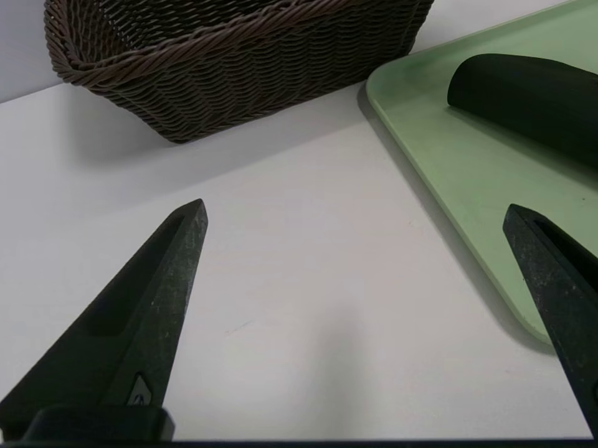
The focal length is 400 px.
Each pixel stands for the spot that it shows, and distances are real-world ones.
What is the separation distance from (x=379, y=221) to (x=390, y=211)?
0.011 meters

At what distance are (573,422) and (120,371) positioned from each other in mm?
212

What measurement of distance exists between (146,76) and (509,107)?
246 millimetres

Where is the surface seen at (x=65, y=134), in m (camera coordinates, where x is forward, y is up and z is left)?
(0.392, 0.085, 0.220)

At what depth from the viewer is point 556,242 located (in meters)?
0.095

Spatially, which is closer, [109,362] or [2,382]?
[109,362]

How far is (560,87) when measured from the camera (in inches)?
10.01

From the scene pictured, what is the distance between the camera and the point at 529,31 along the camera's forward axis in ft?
1.155

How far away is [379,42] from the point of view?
318mm

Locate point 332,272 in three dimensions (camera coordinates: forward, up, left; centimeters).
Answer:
(25.6, -3.1, -2.2)

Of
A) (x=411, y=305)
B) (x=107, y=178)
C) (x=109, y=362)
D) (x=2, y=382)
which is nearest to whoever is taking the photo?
(x=109, y=362)

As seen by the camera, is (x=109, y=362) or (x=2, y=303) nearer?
(x=109, y=362)

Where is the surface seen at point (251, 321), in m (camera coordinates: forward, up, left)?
(0.247, -0.060, 0.029)

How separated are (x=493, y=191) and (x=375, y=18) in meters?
0.152

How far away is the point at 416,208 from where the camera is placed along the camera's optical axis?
0.890 feet

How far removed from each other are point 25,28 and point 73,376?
1.482 feet

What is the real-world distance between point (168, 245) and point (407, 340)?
0.541ft

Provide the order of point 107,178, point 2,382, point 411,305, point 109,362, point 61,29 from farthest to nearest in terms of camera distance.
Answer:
point 107,178, point 61,29, point 2,382, point 411,305, point 109,362

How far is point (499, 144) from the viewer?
11.27 inches

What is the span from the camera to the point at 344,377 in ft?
0.714

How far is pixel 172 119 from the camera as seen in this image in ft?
1.045

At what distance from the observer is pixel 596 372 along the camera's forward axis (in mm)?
76
